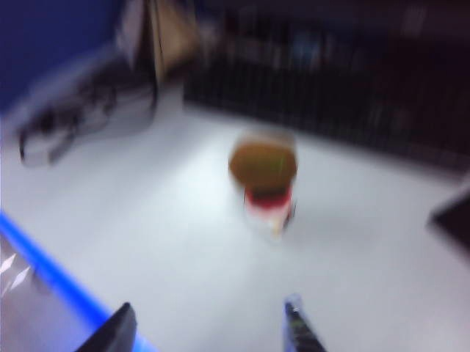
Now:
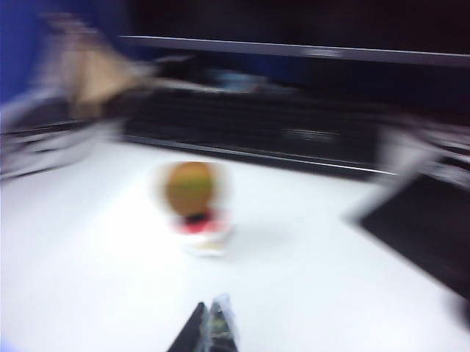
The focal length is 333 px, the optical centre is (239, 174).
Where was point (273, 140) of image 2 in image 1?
[345, 119]
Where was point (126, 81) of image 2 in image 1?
[196, 46]
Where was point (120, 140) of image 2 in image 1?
[187, 106]
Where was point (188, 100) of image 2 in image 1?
[256, 68]
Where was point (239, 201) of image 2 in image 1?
[302, 180]
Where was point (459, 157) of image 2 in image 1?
out of view
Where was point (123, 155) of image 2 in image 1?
[189, 122]
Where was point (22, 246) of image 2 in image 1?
[97, 202]
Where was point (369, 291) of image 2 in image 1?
[436, 292]
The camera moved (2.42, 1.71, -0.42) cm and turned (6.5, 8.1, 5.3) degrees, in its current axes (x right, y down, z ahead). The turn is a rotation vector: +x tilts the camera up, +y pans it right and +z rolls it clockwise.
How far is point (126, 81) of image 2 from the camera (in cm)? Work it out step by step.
In image 1: (196, 46)
Lens distortion: small
Without the rotation = (196, 46) rotated by (-6.5, -8.1, -5.3) degrees = (139, 91)
Parallax in x = 139 - 126 = 13 px
Pixels from centre = 139 - 239 = -100 px
Depth = (focal length * move right - pixels from centre * move ahead) / parallax = (333 * 2.42 - (-100) * (-0.42)) / 13 = (805.86 - 42) / 13 = 763.86 / 13 = 58.8 cm
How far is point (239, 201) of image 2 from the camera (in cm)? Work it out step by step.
In image 1: (302, 180)
Lens distortion: small
Without the rotation = (302, 180) rotated by (-6.5, -8.1, -5.3) degrees = (257, 214)
Parallax in x = 257 - 239 = 18 px
Pixels from centre = 257 - 239 = 18 px
Depth = (focal length * move right - pixels from centre * move ahead) / parallax = (333 * 2.42 - 18 * (-0.42)) / 18 = (805.86 - (-7.56)) / 18 = 813.42 / 18 = 45.2 cm
